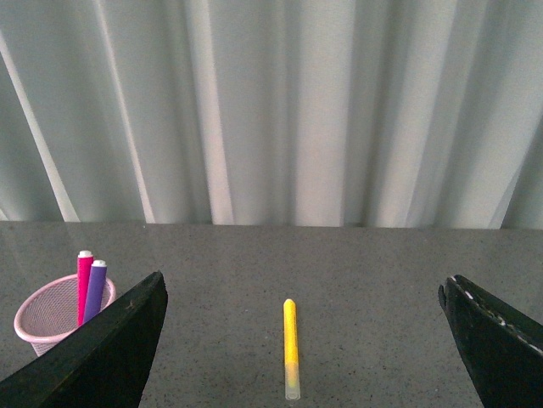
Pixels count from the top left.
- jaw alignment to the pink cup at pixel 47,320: left: 249 mm, then down: 213 mm
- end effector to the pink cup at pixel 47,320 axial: 173 mm
